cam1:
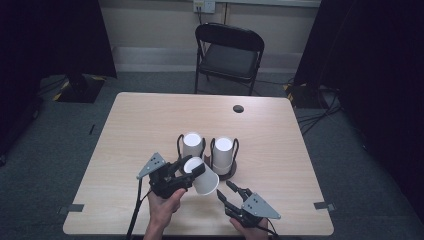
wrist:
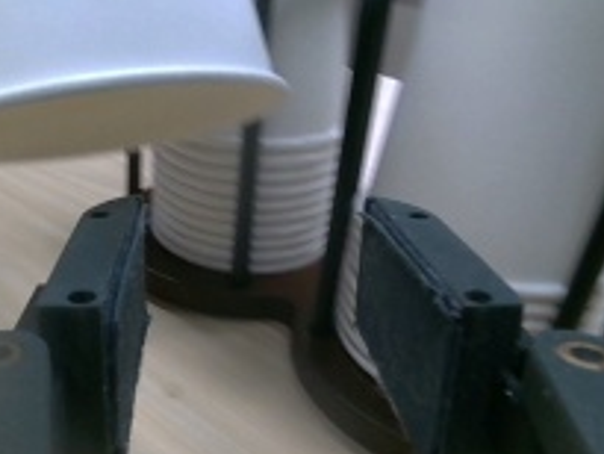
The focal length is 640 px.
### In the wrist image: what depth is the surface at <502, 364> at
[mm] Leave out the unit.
79

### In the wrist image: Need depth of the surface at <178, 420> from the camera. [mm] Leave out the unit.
185

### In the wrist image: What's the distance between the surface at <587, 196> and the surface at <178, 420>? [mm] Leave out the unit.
123

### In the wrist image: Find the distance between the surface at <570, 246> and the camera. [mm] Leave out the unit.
168

